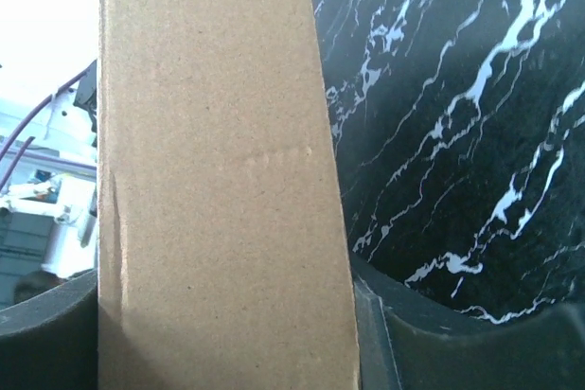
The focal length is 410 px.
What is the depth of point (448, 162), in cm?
23.3
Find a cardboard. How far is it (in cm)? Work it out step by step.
Location: (229, 347)
Edge pixels: (99, 197), (338, 196)
Size in the image = √((338 − 99)² + (197 − 196)²) = 239 px
Physical size ≈ 5.9 cm
Depth = focal length × physical size / size in the image = 410 × 5.9 / 239 = 10.1 cm
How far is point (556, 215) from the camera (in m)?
0.176
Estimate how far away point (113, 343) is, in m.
0.091
